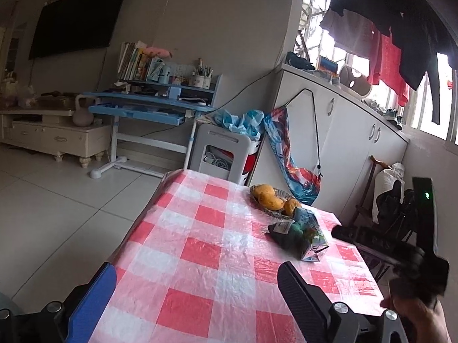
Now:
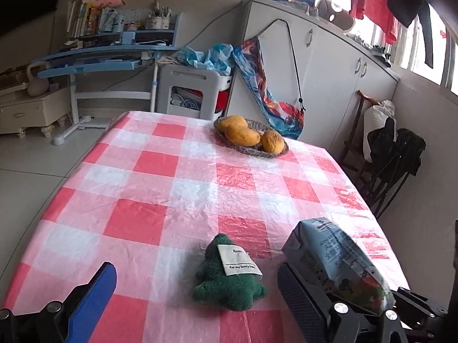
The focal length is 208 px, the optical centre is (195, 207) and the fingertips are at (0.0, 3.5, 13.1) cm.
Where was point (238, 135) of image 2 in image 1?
[268, 202]
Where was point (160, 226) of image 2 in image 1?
[217, 258]
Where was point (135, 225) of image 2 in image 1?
[201, 255]
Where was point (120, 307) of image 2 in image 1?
[194, 302]
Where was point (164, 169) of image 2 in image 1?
[216, 221]
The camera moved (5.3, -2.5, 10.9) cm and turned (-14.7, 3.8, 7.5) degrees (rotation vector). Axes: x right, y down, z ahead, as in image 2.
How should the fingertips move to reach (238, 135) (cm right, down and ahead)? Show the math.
In image 1: (268, 202)
Lens distortion: too large to triangulate
Depth ≈ 33.6 cm
Right of the camera ≈ 7.3 cm
Down from the camera ≈ -12.3 cm
From the fingertips = (right, down, depth) − fingertips = (7.3, -12.3, 33.6) − (0.0, 3.5, 13.1) = (7.3, -15.8, 20.5) cm
Between the fingers? no
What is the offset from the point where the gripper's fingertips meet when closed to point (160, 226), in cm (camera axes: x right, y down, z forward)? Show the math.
In image 1: (217, 258)
Lens distortion: small
Without the rotation = (217, 258) rotated by (14.7, -3.8, -7.5) degrees = (206, 201)
Disparity in x = 206 − 160 = 46 px
Pixels from centre = 206 − 195 = 11 px
Depth = (focal length × move right − pixels from centre × move ahead) ÷ disparity = (208 × 5.3 − 11 × 10.9) ÷ 46 = (1102.4 − 119.9) ÷ 46 = 982.5 ÷ 46 = 21.4 cm
Right of the camera = (x − centre x) × depth ÷ focal length = (160 − 195) × 21.4 ÷ 208 = -3.6 cm
Down from the camera = (y − centre y) × depth ÷ focal length = (226 − 207) × 21.4 ÷ 208 = 2.0 cm
From the fingertips = (right, down, depth) − fingertips = (-3.6, 2.0, 21.4) − (0.0, 3.5, 13.1) = (-3.6, -1.5, 8.3) cm
Between the fingers? no
